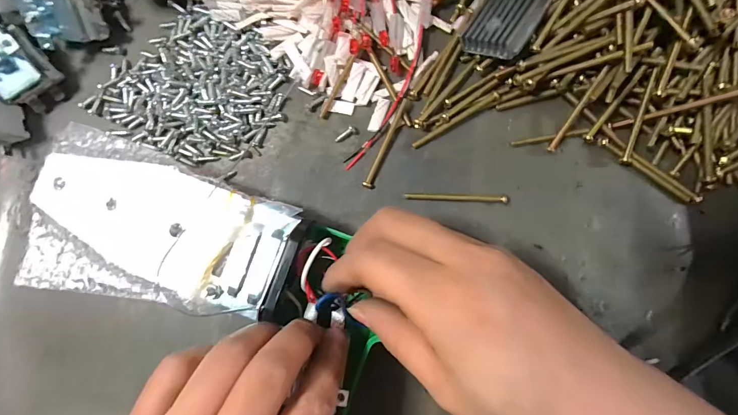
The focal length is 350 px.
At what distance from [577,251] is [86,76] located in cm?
32.5

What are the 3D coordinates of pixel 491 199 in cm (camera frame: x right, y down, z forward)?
(7.0, -0.5, 20.5)

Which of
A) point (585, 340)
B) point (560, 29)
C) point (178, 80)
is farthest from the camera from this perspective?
point (178, 80)

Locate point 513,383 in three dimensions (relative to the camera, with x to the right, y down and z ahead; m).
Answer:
(0.046, 0.056, 0.115)

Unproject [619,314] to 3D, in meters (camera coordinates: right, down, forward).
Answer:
(0.139, 0.059, 0.202)

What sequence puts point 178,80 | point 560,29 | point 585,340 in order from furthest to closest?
point 178,80 > point 560,29 > point 585,340

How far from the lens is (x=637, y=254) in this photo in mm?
205

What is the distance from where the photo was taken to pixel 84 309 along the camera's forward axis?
8.17 inches

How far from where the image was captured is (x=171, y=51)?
0.219m

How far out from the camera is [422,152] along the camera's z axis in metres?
0.212

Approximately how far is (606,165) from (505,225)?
6.7 centimetres

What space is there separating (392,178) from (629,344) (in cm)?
16.1

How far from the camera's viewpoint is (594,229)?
205 mm

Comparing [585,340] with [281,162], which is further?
[281,162]

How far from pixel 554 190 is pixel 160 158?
0.227 m

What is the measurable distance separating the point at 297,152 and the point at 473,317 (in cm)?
14.6

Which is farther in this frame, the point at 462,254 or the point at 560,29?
the point at 560,29

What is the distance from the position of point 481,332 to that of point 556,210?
12.1 centimetres

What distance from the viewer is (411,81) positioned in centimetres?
21.1

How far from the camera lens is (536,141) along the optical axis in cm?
20.7

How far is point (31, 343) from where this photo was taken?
0.201m

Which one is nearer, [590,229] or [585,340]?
[585,340]

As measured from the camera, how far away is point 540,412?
0.113 metres
